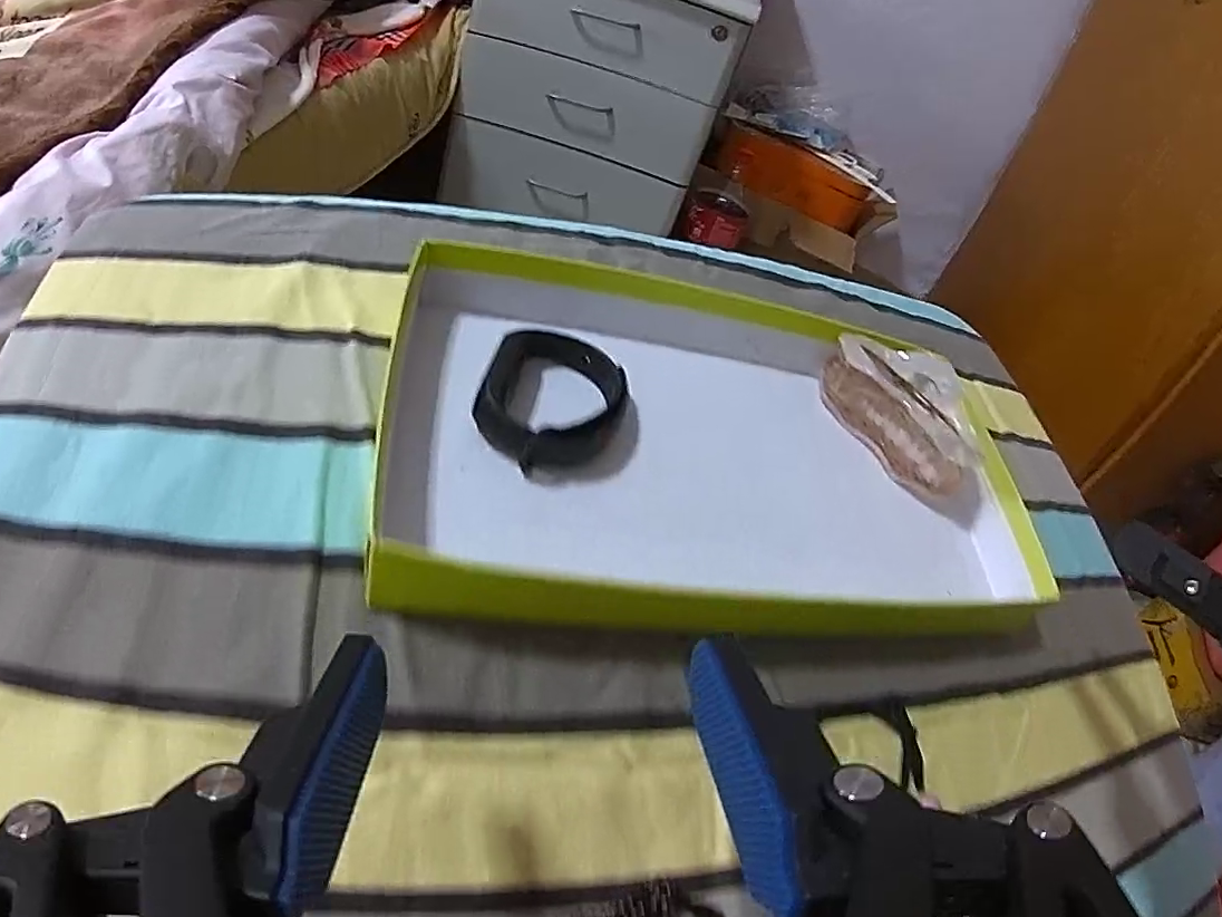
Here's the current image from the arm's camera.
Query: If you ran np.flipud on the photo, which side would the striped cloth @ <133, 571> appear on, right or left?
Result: Left.
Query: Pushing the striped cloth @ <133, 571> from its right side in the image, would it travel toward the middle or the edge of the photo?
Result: The edge.
